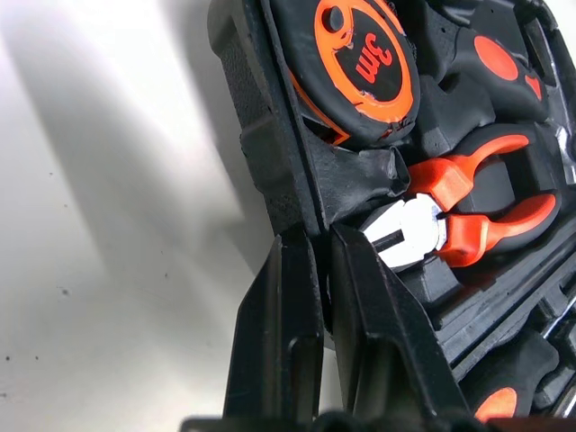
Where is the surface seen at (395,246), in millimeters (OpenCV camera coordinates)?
(34, 9, 113)

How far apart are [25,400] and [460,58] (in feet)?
0.585

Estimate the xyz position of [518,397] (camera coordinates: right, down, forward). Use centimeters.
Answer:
(8.0, 6.2, 12.1)

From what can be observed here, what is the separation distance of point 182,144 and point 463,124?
10.6 centimetres

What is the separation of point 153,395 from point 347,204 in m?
0.074

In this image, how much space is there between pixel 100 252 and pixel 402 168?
9.5 centimetres

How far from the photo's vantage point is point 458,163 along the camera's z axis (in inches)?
5.12

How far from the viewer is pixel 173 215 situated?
10.3 centimetres

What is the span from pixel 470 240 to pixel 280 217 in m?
0.072

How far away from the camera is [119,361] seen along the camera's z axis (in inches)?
3.58

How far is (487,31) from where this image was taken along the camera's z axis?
161 millimetres

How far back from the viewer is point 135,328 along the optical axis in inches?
3.70

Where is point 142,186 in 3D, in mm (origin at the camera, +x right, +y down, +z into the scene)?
(-41, -9, 100)

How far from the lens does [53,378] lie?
0.084 m

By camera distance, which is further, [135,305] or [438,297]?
[438,297]

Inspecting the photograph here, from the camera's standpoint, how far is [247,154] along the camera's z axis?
99 millimetres

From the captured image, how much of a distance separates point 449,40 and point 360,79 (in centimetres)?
6.5

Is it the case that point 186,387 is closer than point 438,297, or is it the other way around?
point 186,387

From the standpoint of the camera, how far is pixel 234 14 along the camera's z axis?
90mm

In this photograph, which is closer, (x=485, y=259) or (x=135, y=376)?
(x=135, y=376)

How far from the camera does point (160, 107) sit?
0.346 ft
